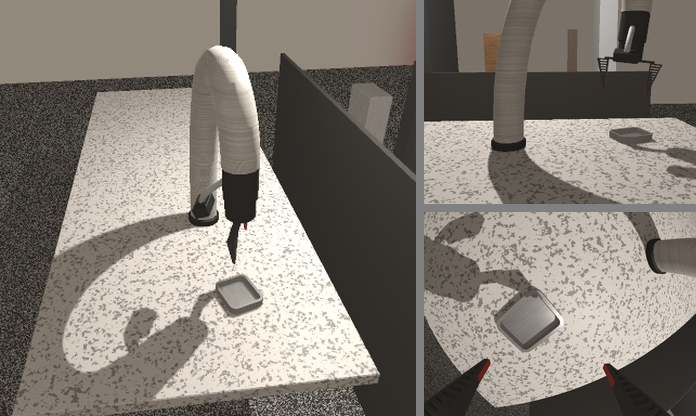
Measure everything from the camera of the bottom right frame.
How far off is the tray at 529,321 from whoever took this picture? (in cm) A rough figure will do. Around 23 centimeters.
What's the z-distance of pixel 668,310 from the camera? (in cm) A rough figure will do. 29 centimeters, roughly.
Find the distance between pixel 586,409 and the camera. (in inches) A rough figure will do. About 18 inches.
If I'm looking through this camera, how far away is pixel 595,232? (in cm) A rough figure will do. It's 20 centimeters away.
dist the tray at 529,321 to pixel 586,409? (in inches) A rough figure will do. Somewhere around 20 inches.
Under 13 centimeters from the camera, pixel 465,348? no
